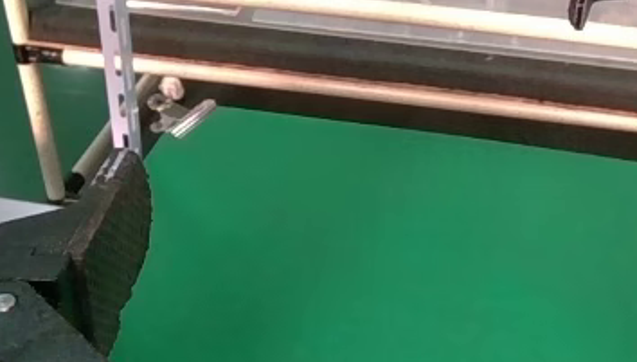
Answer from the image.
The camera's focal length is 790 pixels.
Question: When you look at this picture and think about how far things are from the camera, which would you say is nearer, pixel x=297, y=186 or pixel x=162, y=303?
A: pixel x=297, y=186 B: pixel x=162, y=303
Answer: B

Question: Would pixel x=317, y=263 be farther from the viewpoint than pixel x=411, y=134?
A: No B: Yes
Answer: A

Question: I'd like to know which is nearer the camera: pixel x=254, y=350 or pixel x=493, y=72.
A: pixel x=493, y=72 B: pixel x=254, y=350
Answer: B

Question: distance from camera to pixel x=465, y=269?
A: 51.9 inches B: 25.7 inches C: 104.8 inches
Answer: B

